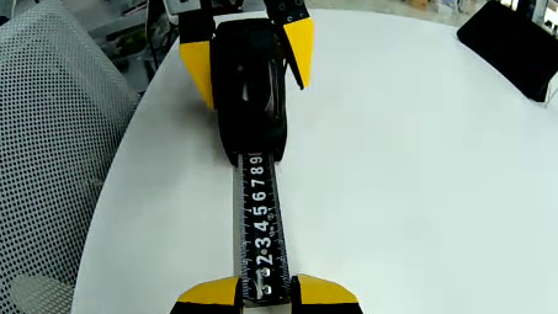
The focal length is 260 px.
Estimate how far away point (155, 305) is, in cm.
11.5
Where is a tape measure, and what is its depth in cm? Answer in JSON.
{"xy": [262, 248], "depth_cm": 12.9}
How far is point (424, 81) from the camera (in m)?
0.266
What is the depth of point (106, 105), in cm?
23.1
